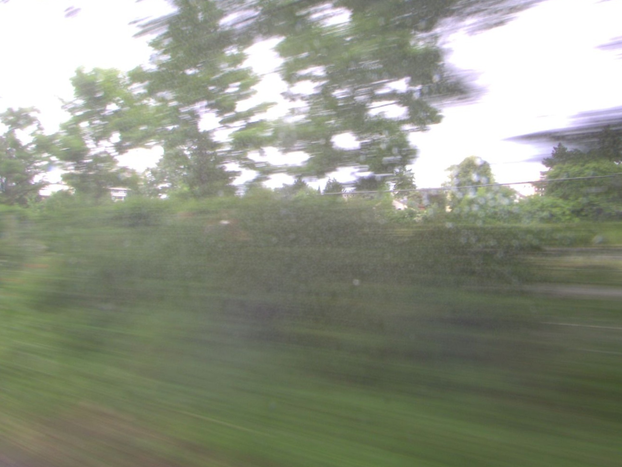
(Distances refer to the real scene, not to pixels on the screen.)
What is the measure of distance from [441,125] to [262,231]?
1.83 meters

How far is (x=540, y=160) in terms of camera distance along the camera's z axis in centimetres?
227

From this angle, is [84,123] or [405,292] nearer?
[405,292]

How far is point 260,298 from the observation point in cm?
332

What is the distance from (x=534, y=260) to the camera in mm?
3461

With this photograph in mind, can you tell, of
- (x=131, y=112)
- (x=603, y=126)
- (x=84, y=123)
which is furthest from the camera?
(x=84, y=123)

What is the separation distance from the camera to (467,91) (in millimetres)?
2516

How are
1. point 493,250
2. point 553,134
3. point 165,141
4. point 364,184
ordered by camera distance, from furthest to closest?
point 165,141 > point 364,184 > point 493,250 > point 553,134

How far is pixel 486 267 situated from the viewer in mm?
3131

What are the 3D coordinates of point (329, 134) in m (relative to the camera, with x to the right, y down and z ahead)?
(0.56, -2.72, 13.43)

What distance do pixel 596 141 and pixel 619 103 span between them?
196 mm

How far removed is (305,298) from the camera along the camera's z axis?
9.75ft

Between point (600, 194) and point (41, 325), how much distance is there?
464cm

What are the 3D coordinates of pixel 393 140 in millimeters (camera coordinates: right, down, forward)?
(521, -562, 2924)

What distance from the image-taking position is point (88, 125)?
22634 mm

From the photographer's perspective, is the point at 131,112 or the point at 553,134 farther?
the point at 131,112

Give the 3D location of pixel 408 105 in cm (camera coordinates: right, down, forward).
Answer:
(59, -73, 278)

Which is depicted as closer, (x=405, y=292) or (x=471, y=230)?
(x=405, y=292)

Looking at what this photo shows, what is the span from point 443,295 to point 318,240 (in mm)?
1134

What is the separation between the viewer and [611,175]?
246 centimetres

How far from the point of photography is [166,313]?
3.75m

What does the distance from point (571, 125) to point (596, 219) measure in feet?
4.32

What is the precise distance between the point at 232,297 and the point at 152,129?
1633 centimetres
